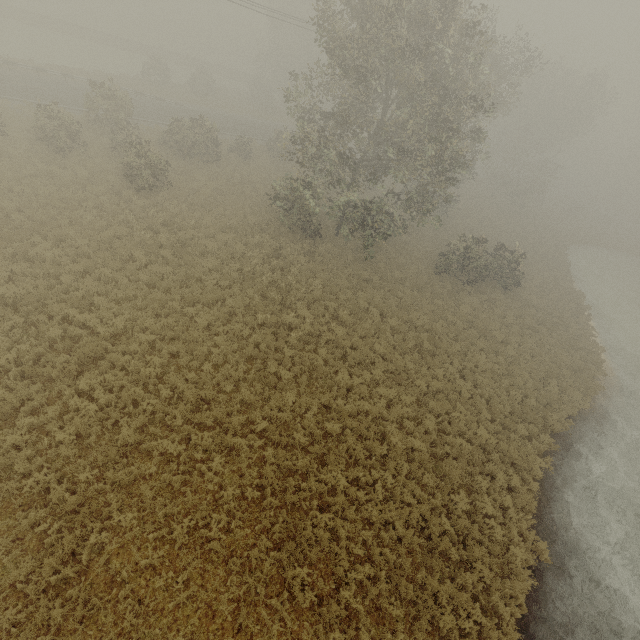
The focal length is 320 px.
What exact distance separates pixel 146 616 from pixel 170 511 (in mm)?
2113

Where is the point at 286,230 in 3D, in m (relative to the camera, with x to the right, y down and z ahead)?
(-2.29, -6.11, 21.83)

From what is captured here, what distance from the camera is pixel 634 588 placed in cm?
1148

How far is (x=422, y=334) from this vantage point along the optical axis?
58.2ft

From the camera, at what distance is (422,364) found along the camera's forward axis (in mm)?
16469

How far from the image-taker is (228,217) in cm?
2119

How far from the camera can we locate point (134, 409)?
33.7 ft

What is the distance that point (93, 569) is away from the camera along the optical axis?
302 inches

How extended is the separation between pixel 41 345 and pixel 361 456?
39.3ft

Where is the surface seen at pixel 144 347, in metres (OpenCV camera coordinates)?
(-6.67, 1.05, 12.16)

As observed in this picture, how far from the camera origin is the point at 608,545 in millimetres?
12414

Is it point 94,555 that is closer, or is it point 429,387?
point 94,555

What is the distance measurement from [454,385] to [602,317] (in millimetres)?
23843

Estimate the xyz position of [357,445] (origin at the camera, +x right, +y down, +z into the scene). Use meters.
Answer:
(1.41, 4.70, 11.99)

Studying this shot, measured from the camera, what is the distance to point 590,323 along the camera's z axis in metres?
26.9

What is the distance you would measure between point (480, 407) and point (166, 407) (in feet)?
44.6

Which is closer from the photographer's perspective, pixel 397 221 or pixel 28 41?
pixel 397 221

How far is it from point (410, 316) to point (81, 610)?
674 inches

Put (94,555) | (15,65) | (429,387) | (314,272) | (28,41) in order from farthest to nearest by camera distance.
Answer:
1. (28,41)
2. (15,65)
3. (314,272)
4. (429,387)
5. (94,555)

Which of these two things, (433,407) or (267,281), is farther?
(267,281)

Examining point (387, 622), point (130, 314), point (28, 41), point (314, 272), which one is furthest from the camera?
point (28, 41)
